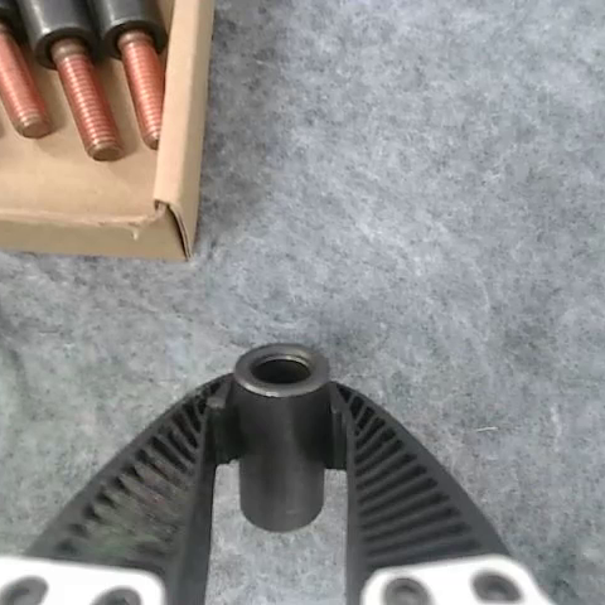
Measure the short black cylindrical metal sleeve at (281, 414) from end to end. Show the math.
Real size ≈ 4.1 cm
Edges: (278, 344), (286, 529)
Size in the image = √((286 − 278)² + (529 − 344)²) = 185 px
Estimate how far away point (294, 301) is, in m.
0.159
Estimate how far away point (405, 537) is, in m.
0.084
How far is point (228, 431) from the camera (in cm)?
11.8
